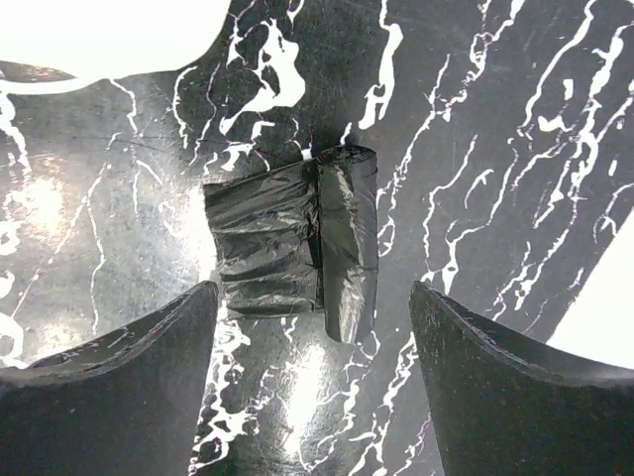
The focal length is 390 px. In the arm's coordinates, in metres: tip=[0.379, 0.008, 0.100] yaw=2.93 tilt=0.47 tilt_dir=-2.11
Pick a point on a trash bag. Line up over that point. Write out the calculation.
Trash bag: pixel (293, 227)
Going straight down, the gripper lands at: (293, 213)
Gap right in the image ≈ -0.001 m
Gap up in the image ≈ -0.008 m
Image right, in the arm's axes = (cos(yaw), sin(yaw)) = (cos(2.93), sin(2.93)) = (-0.978, 0.210)
Image up, in the arm's axes = (-sin(yaw), cos(yaw)) = (-0.210, -0.978)
Move = gap right * image right + gap up * image up = -0.001 * (-0.978, 0.210) + (-0.008) * (-0.210, -0.978) = (0.003, 0.008) m
Target = tip + move = (0.379, 0.008) + (0.003, 0.008) = (0.382, 0.016) m
Distance to move = sqrt(0.003^2 + 0.008^2) = 0.009 m
Lined up already (within 0.02 m)? 0.009 < 0.02, so yes
